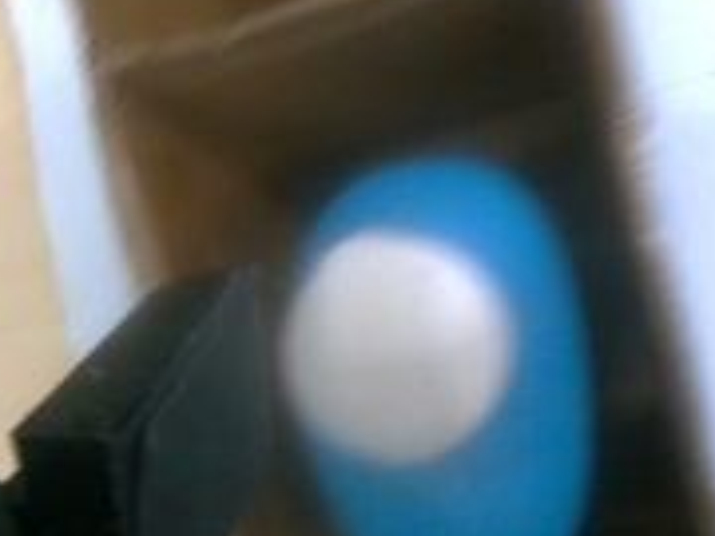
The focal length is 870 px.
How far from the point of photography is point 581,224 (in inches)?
11.42

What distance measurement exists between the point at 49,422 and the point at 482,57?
0.174 meters

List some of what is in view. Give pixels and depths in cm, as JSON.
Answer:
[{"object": "white cap", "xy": [391, 347], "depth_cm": 14.5}, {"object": "blue bottle", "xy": [466, 387], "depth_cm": 14.4}]

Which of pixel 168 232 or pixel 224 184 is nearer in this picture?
pixel 168 232

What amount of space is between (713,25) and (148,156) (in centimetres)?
21.2

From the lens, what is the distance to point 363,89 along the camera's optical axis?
22.1 cm

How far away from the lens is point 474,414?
145mm

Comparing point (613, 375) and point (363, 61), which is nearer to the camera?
point (363, 61)

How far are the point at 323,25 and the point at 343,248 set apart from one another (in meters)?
0.052

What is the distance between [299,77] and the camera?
0.202m

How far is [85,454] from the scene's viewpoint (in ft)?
0.230

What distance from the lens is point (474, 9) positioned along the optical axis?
0.621 feet

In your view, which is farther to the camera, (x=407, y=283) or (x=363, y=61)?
(x=363, y=61)

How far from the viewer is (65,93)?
0.377 metres

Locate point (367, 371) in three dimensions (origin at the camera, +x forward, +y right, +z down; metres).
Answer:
(0.147, 0.002, 0.018)

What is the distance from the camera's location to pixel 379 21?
0.182 metres

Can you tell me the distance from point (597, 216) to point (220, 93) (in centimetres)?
14.7

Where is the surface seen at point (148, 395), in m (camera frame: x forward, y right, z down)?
(0.077, -0.018, 0.011)
